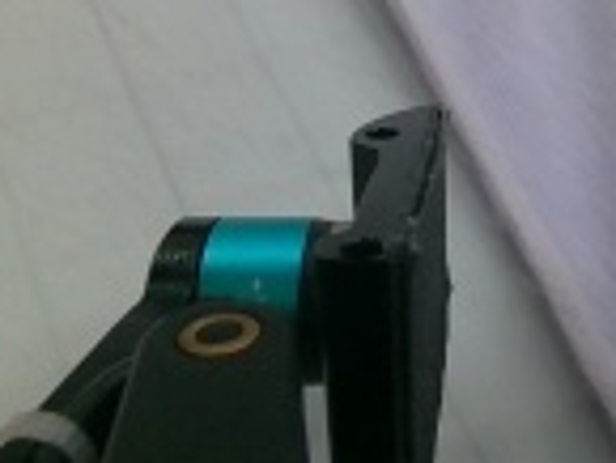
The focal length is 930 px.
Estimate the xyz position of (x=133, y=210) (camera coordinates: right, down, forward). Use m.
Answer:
(-0.023, -0.003, 0.133)

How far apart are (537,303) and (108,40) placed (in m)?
0.077

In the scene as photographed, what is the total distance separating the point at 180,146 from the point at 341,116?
0.024 meters

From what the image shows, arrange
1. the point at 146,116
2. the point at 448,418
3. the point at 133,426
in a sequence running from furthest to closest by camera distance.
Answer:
the point at 146,116 > the point at 448,418 > the point at 133,426

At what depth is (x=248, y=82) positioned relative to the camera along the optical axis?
146 millimetres

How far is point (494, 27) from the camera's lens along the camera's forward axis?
0.505 feet

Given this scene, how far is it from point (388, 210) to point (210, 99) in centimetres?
7.2

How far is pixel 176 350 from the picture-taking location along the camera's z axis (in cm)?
7.0

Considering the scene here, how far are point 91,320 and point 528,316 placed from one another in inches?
2.22

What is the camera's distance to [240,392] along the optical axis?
66mm

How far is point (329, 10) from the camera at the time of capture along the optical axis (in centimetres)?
15.7

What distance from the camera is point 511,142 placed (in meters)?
0.133

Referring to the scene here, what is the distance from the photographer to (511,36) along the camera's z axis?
0.153 metres

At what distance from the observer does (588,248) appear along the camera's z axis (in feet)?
0.393

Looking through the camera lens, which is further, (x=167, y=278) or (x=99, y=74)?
(x=99, y=74)

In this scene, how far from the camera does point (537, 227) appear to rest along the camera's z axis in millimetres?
122

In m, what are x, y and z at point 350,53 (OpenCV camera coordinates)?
(0.007, -0.029, 0.151)

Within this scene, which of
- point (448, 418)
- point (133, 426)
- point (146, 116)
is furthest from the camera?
point (146, 116)

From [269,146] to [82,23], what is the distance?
0.037 meters

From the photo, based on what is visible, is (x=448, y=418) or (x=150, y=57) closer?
(x=448, y=418)

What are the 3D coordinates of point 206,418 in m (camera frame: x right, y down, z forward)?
(-0.006, 0.012, 0.064)
